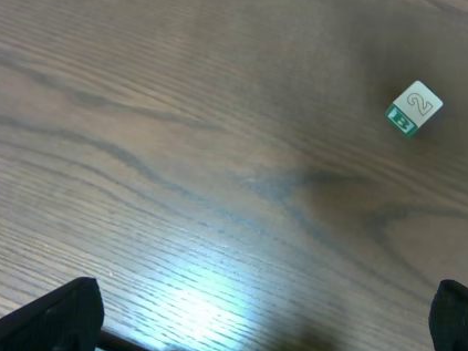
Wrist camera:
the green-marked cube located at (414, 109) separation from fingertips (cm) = 25.1
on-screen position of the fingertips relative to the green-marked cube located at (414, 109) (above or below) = below
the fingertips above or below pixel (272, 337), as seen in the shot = above
